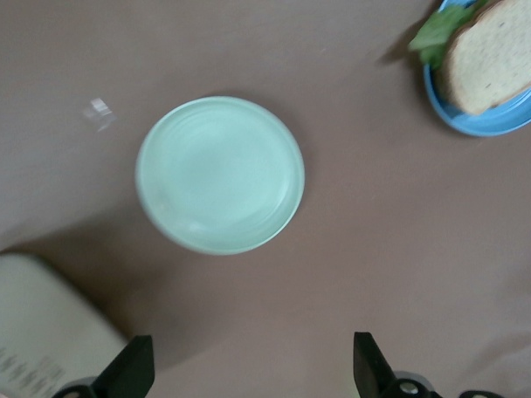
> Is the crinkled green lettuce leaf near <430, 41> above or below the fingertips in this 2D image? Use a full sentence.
The crinkled green lettuce leaf near <430, 41> appears above the fingertips in the 2D image.
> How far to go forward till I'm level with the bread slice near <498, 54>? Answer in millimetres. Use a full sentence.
Moving straight along its axis, the tool tip reaches the level of the bread slice near <498, 54> after 211 millimetres.
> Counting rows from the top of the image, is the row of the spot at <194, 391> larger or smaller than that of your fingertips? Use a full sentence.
The row number is larger for the spot at <194, 391>.
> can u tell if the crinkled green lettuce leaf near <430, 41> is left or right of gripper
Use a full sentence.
With respect to the fingers, the crinkled green lettuce leaf near <430, 41> is located on the right.
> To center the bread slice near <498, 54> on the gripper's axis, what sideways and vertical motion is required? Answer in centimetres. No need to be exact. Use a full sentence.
To line the gripper up with the bread slice near <498, 54> in its own frame, it should move 24 centimetres to the right and 21 centimetres up.
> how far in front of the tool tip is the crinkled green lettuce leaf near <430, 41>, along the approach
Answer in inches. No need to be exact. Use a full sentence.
Only counting the approach direction, the crinkled green lettuce leaf near <430, 41> is forward of the fingertip plane by 8 inches.
